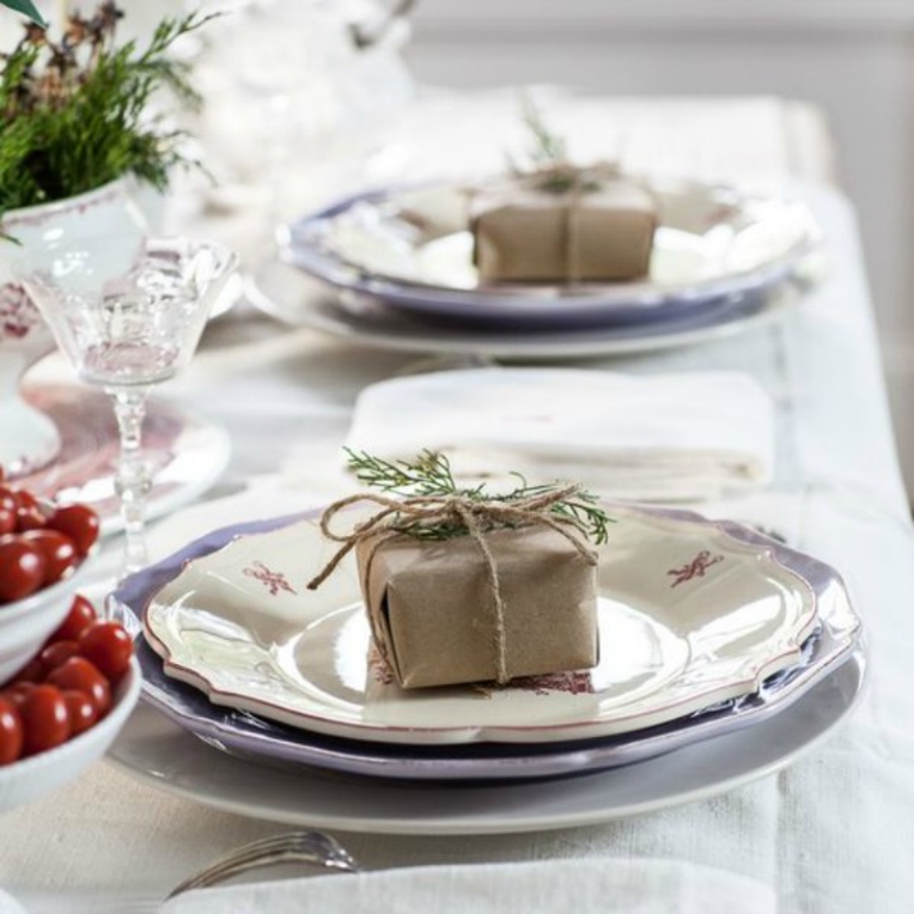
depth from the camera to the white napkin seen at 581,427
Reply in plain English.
It's roughly 1.374 metres from the lens.
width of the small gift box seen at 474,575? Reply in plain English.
Approximately 0.077 metres.
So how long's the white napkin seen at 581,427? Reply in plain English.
Roughly 0.209 metres.
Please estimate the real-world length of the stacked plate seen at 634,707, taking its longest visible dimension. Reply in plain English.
close to 0.281 metres
